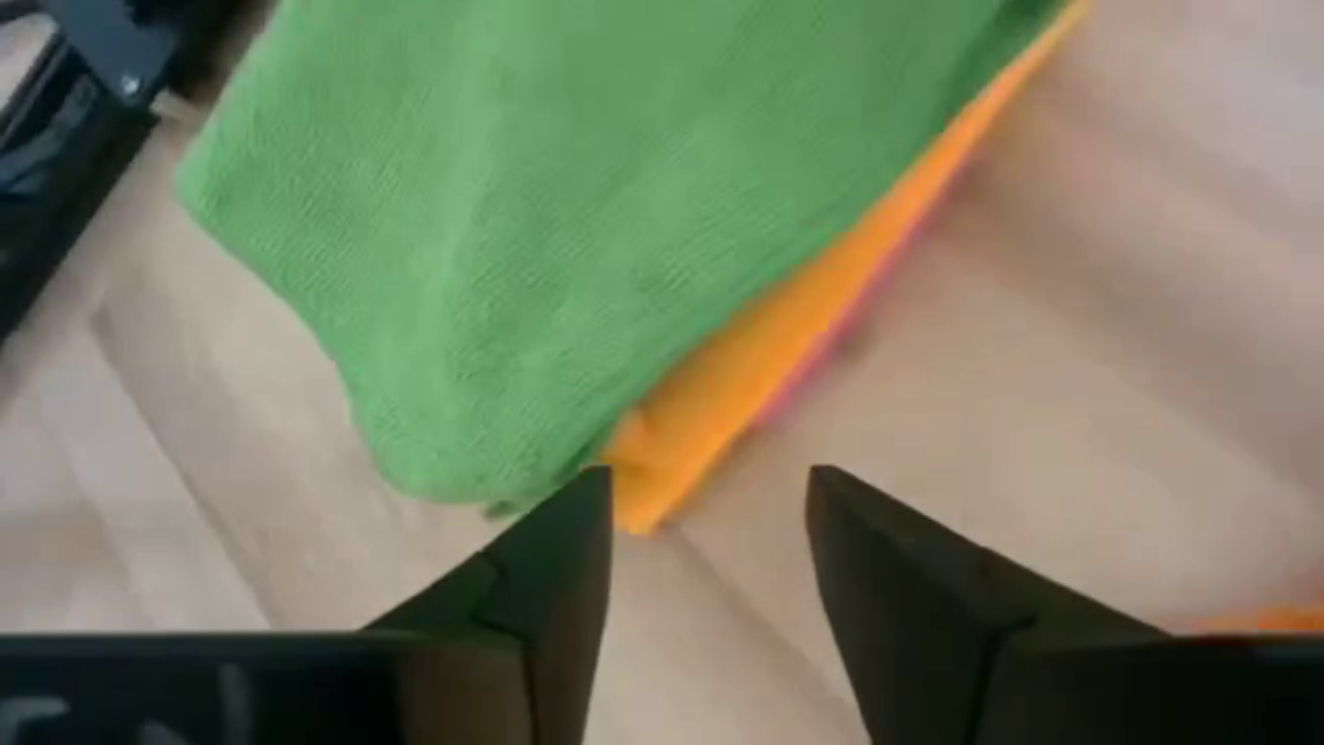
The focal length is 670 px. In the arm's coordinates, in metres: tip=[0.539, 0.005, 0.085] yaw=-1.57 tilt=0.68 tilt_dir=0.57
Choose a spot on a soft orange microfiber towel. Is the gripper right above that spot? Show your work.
Soft orange microfiber towel: at (710, 396)
Where the gripper would land: (825, 501)
Offset right in the image ≈ -0.023 m
Offset up in the image ≈ 0.027 m
Image right, in the arm's axes = (cos(yaw), sin(yaw)) = (cos(-1.57), sin(-1.57)) = (0.001, -1.000)
Image up, in the arm's axes = (-sin(yaw), cos(yaw)) = (1.000, 0.001)
Move = offset right × image right + offset up × image up = -0.023 × (0.001, -1.000) + 0.027 × (1.000, 0.001) = (0.027, 0.023) m
Target = tip + move = (0.539, 0.005) + (0.027, 0.023) = (0.566, 0.028) m
Distance to move = √(0.027² + 0.023²) = 0.035 m
Lined up (within 0.02 m)? 0.035 ≥ 0.02, so no
